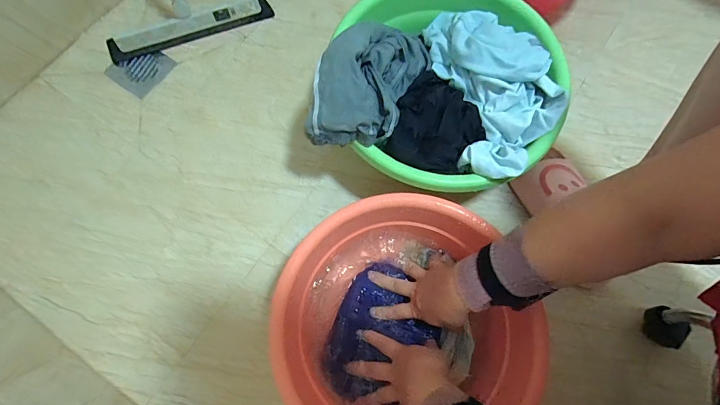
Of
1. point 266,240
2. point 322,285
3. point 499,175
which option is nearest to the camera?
point 499,175

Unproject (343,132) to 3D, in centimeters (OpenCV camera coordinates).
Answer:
(-2.2, -9.5, 49.3)

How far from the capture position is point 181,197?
2.031 ft

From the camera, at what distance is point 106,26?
0.696m

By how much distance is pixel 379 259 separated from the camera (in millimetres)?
559

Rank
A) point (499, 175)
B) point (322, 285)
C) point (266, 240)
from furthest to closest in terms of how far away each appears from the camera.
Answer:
point (266, 240) → point (322, 285) → point (499, 175)

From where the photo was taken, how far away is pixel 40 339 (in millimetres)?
522

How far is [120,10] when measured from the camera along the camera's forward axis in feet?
2.314

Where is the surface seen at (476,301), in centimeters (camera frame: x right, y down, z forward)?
(13.1, 11.2, 40.8)

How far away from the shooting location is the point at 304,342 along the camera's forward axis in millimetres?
505

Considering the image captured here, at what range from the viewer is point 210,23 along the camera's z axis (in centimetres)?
68.1

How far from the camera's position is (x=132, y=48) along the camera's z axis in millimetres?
674

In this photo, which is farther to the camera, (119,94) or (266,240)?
(119,94)

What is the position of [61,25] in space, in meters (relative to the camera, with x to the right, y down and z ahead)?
(-0.544, -0.322, 0.658)

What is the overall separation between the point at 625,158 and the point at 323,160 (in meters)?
0.548

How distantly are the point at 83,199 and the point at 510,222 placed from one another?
2.397 ft

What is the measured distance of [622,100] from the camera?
0.681m

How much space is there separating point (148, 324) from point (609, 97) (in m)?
0.897

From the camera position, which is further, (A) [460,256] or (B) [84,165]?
(B) [84,165]

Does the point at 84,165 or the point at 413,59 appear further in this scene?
the point at 84,165

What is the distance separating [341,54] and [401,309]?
1.191ft

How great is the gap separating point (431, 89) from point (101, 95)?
596mm

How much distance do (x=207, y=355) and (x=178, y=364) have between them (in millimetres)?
43
